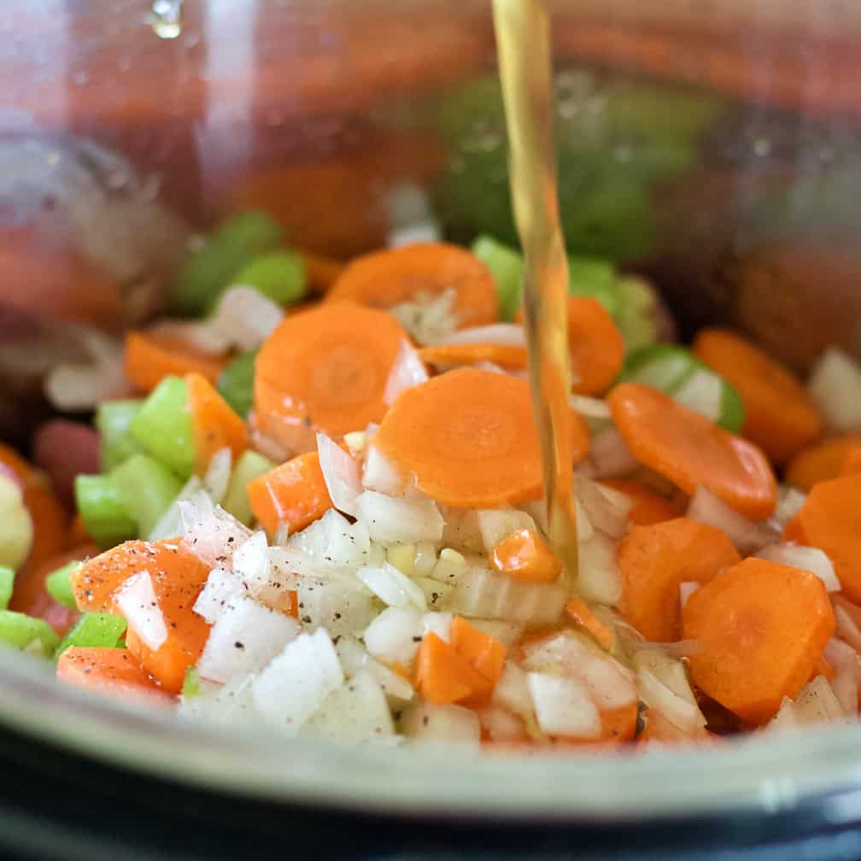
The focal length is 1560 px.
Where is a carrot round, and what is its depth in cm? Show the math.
Position in the image: (471, 438)
Edge pixels: (383, 423), (579, 459)
Apparent size = √((579 − 383)² + (459 − 423)²) = 199 px
Physical size ≈ 3.1 cm
Depth = focal length × physical size ÷ apparent size = 1560 × 3.1 ÷ 199 = 24.3 cm
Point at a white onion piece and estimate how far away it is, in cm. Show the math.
Position in the image: (298, 681)
Edge pixels: (268, 720), (330, 638)
Apparent size = √((330 − 268)² + (720 − 638)²) = 103 px
Physical size ≈ 1.4 cm
Depth = focal length × physical size ÷ apparent size = 1560 × 1.4 ÷ 103 = 21.2 cm
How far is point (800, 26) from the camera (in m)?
0.29
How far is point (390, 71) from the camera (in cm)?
30.6
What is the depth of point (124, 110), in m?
0.29
